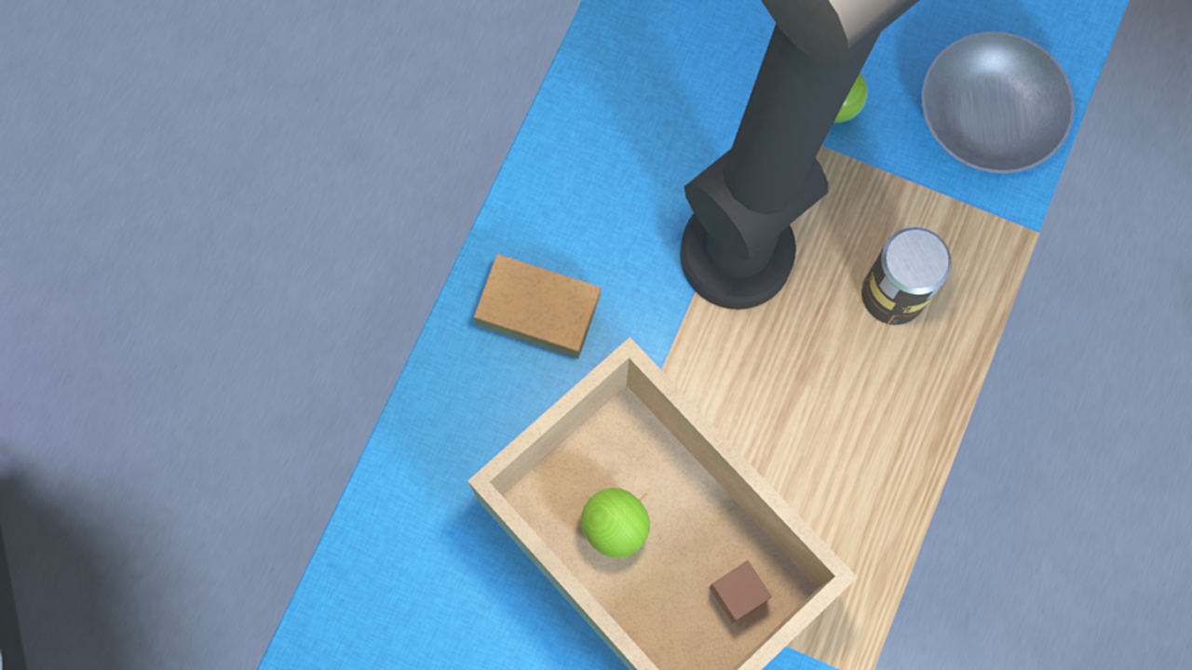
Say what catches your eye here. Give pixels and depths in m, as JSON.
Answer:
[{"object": "box", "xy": [537, 305], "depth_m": 1.533}, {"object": "can", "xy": [906, 275], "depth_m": 1.448}]

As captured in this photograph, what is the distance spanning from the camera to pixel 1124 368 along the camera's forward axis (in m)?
2.40

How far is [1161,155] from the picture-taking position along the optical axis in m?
2.49

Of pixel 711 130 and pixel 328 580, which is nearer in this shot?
pixel 328 580

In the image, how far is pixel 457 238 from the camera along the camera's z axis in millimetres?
2451

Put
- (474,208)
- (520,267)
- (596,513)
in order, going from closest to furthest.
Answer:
(596,513) < (520,267) < (474,208)

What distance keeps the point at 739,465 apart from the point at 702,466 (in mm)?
121

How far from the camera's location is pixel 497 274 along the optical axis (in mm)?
1541

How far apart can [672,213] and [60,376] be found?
4.021 ft

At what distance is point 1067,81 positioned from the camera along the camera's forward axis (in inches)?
62.45

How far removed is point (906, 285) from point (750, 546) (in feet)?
0.97

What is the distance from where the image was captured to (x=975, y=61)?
1620 mm

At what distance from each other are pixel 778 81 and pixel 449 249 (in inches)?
55.74

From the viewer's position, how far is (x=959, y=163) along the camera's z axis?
1.61 meters

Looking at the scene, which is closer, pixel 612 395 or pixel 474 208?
pixel 612 395

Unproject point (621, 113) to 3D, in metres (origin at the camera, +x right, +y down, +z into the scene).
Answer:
(0.027, -0.232, 1.621)

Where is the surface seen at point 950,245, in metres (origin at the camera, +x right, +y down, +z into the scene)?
(0.363, -0.092, 1.583)

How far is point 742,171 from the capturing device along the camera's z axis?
4.175ft
